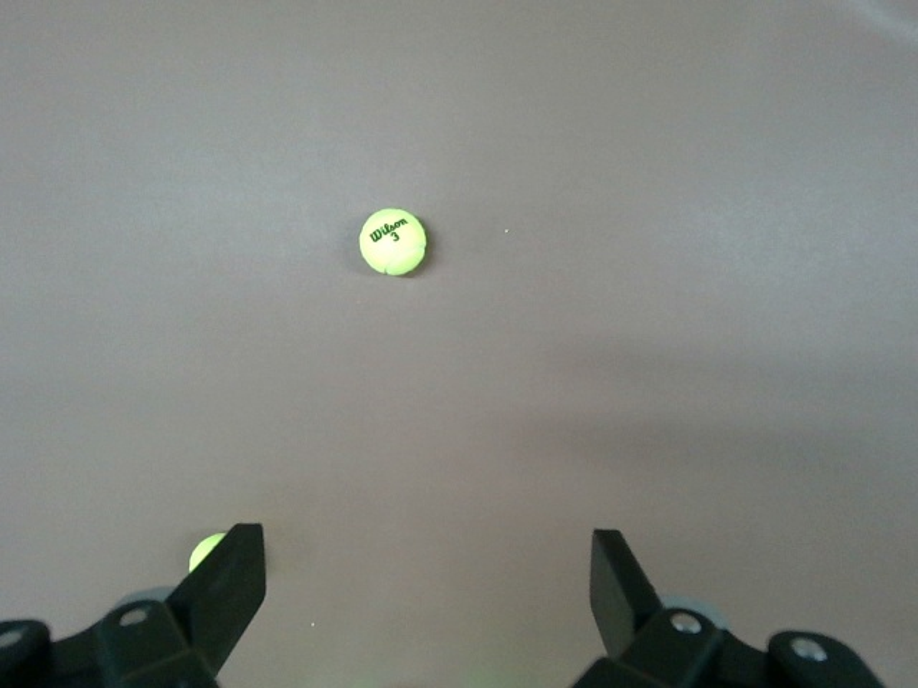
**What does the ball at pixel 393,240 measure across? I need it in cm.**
My estimate is 6.5 cm.

